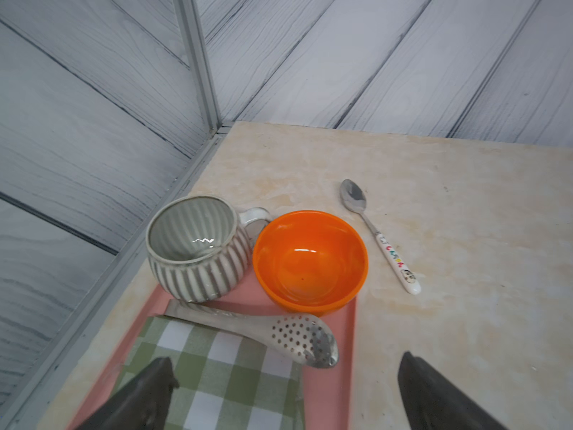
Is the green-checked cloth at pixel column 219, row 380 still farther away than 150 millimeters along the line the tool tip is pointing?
No

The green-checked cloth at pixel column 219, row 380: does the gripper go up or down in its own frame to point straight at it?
Down

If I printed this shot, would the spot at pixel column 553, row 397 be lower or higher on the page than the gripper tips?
Lower

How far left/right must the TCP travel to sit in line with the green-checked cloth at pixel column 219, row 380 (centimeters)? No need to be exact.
Left by 5 centimeters

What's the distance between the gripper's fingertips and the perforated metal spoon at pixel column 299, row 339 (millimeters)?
97 millimeters

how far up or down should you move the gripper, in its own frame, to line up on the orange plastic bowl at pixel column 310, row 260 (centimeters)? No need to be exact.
Down by 7 centimeters

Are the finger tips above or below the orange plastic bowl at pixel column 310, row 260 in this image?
Below

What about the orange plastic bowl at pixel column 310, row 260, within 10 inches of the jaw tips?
Yes

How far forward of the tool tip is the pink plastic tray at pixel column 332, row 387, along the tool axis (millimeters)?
68 millimeters

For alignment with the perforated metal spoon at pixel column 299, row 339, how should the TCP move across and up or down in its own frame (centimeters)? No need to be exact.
Right by 2 centimeters, down by 7 centimeters

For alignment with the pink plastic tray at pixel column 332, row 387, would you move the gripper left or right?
Right

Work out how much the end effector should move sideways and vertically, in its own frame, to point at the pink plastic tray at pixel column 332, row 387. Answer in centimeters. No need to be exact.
Right by 5 centimeters, down by 13 centimeters

